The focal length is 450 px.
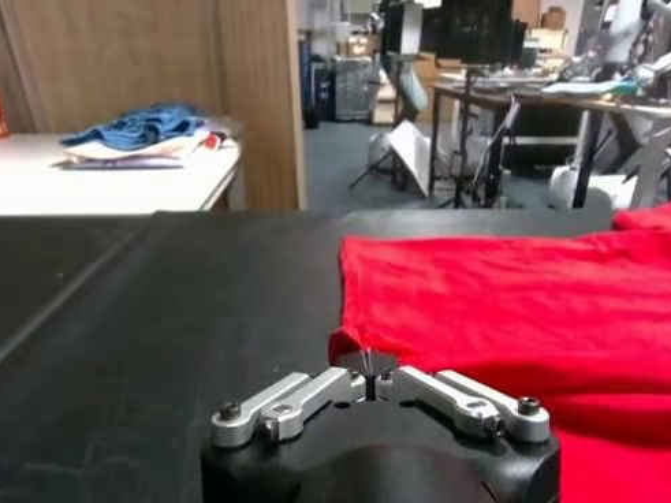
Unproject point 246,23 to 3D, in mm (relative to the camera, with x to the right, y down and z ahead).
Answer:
(-200, -514, 1020)

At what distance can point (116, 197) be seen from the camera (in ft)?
2.081

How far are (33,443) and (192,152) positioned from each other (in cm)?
65.1

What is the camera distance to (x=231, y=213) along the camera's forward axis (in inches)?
21.44

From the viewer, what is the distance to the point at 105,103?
1.203 m

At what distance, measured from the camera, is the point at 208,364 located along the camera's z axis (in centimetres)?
29.2

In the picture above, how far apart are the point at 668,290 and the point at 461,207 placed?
1.992 m

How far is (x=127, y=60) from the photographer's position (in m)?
1.180

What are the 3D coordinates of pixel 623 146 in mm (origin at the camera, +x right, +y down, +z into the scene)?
(1734, -627, 2632)

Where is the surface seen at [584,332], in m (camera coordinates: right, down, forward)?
(0.179, 0.058, 0.317)

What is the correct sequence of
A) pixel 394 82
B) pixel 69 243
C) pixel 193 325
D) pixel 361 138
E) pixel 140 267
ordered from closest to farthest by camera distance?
pixel 193 325, pixel 140 267, pixel 69 243, pixel 394 82, pixel 361 138

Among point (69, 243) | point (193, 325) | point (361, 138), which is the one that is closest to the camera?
point (193, 325)

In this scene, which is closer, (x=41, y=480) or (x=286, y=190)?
(x=41, y=480)

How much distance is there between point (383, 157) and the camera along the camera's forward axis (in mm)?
3568

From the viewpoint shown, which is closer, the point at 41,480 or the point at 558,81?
the point at 41,480

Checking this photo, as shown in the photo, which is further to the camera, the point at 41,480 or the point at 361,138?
the point at 361,138

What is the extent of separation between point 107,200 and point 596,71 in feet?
9.457

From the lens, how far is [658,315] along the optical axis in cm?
33.5

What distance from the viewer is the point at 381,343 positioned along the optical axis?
301 millimetres

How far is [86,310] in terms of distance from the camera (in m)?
0.354

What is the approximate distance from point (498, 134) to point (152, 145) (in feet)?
5.557

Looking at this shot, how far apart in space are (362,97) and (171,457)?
6.005 meters

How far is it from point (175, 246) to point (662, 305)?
0.442 m
